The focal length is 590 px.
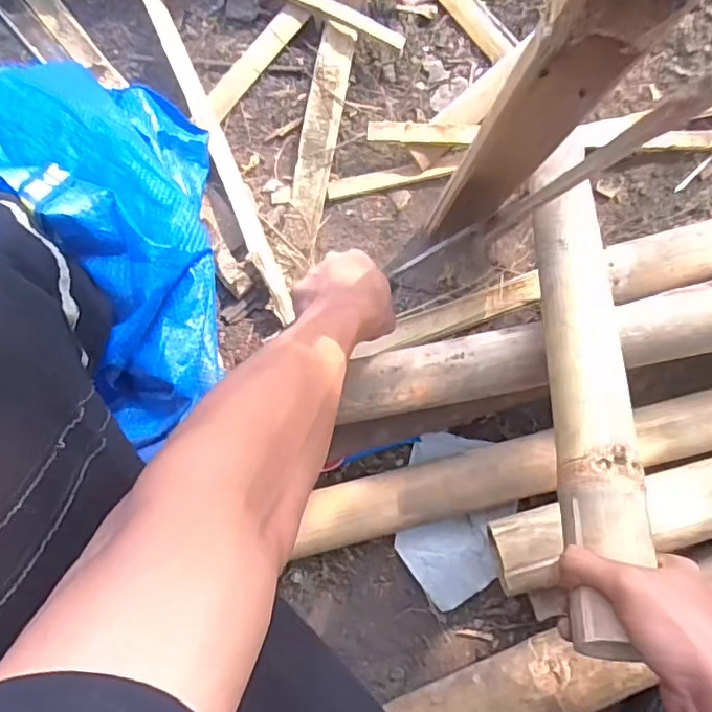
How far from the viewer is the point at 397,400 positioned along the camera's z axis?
0.531 metres

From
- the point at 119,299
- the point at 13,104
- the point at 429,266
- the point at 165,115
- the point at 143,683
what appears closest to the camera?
the point at 143,683

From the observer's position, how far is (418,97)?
701 mm

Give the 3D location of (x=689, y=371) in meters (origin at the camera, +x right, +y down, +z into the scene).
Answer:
(0.385, 0.018, 0.686)

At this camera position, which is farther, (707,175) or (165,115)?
(707,175)

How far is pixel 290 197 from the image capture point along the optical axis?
26.92 inches

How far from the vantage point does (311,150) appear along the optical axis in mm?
686

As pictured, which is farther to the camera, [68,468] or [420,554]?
[420,554]

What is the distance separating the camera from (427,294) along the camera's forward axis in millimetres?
699

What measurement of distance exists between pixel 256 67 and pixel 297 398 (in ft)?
1.708

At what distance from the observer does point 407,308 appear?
696 mm

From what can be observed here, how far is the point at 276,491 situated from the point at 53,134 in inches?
15.69

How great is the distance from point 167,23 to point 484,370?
1.757ft

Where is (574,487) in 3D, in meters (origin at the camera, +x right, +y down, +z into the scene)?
(0.153, 0.092, 0.416)

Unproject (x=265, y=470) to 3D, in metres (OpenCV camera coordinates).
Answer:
(-0.040, 0.051, 0.265)

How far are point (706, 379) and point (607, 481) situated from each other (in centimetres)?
36.9

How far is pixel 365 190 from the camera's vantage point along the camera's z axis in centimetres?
69.9

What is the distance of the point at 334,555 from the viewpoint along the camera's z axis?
0.654m

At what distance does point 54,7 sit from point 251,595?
753mm

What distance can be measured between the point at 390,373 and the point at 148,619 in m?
0.363

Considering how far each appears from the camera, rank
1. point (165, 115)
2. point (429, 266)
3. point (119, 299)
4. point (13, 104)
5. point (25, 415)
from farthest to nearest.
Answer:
point (429, 266), point (165, 115), point (13, 104), point (119, 299), point (25, 415)

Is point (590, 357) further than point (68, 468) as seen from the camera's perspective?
Yes

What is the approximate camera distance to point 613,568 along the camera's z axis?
1.171 feet
